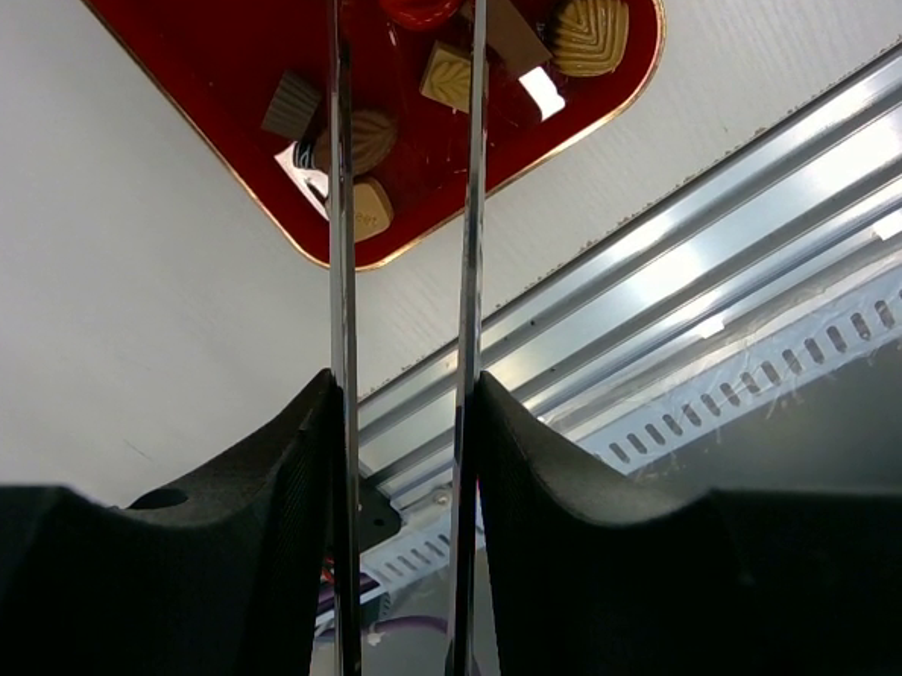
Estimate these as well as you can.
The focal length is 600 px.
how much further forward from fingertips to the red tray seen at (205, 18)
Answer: 153 mm
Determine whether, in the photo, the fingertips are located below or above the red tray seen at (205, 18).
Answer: below
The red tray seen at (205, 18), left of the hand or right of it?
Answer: left
